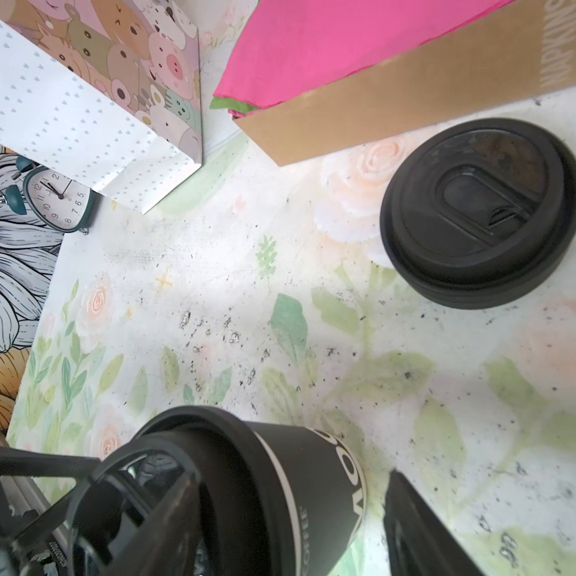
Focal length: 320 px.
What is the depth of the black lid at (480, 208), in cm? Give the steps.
Actual size ≈ 8.3 cm
Endpoints: (419, 147), (547, 275)
Size in the image = √((547 - 419)² + (275 - 147)²) = 181 px
Depth = focal length × actual size / size in the image = 320 × 8.3 / 181 = 14.7 cm
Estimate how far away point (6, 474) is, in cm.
17.6
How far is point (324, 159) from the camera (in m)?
0.256
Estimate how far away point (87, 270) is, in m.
0.455
